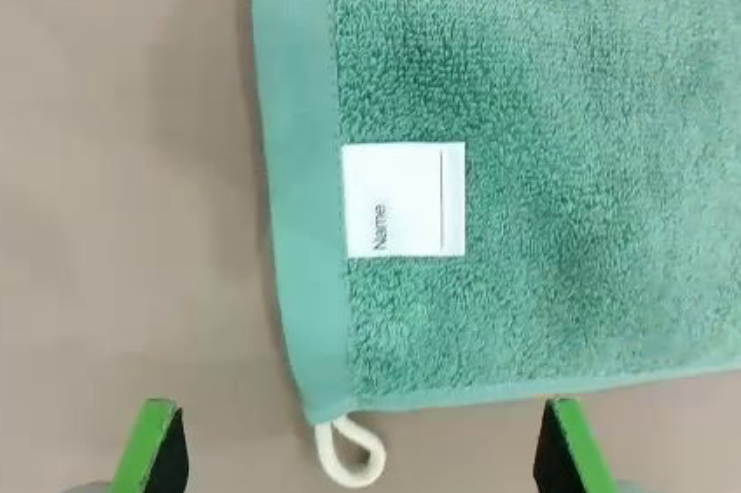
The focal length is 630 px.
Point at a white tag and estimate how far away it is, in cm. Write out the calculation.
Location: (406, 198)
Edge pixels: (344, 201), (463, 198)
Size in pixels = sqrt((463 - 344)**2 + (201 - 198)**2) = 119 px
Physical size ~ 3.1 cm
Distance from the camera = focal length * physical size / size in pixels = 630 * 3.1 / 119 = 16.4 cm
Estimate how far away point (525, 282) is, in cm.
17.7
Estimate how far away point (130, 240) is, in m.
0.17
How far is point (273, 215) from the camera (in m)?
0.16
